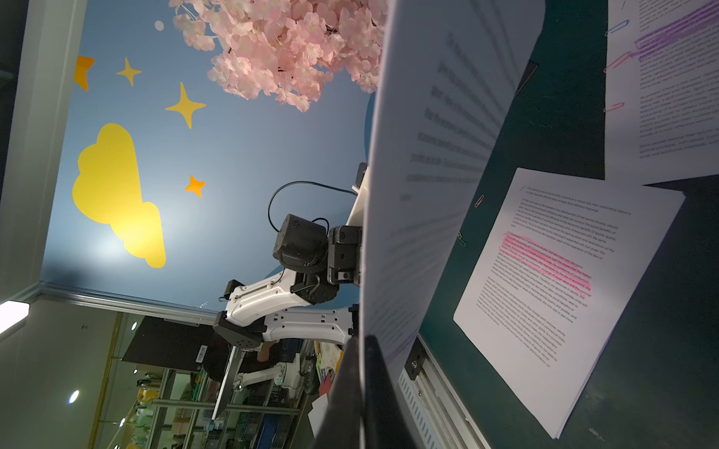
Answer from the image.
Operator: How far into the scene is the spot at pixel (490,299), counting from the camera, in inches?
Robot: I'd say 18.0 in.
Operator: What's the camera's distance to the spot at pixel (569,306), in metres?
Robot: Depth: 0.346 m.
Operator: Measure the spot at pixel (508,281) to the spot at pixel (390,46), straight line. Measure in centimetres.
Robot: Straight line: 46.9 cm.
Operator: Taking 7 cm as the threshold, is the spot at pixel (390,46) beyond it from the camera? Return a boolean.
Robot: false
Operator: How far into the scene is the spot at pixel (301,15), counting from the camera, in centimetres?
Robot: The spot at pixel (301,15) sits about 38.6 cm away.
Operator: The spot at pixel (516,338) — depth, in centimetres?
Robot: That's 40.2 cm.
